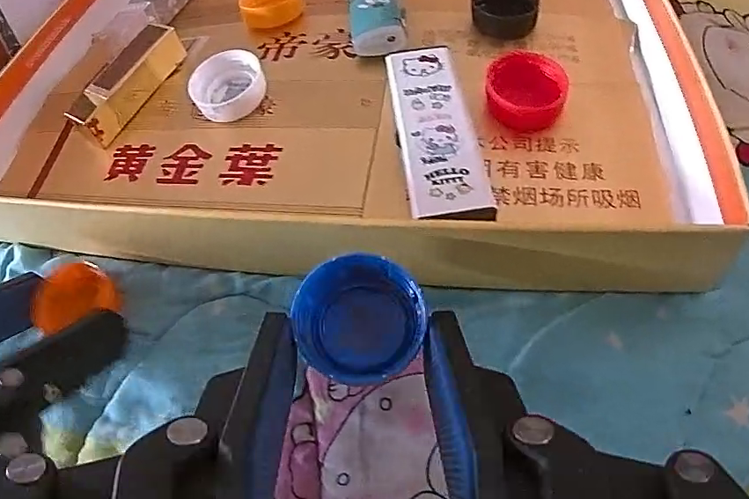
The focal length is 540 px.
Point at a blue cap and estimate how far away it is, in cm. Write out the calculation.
Location: (356, 313)
Opposite edges: (339, 257), (380, 381)
Span in the image = √((380 − 339)² + (381 − 257)²) = 131 px
Physical span ≈ 3.0 cm
Distance = focal length × physical span ÷ span in the image = 540 × 3.0 ÷ 131 = 12.4 cm
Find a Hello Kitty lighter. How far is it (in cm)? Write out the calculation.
Location: (444, 163)
Opposite edges: (398, 144), (474, 130)
Span in the image = √((474 − 398)² + (144 − 130)²) = 77 px
Physical span ≈ 2.5 cm
Distance = focal length × physical span ÷ span in the image = 540 × 2.5 ÷ 77 = 17.5 cm
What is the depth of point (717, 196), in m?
0.13
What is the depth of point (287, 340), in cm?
11.2
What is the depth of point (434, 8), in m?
0.24
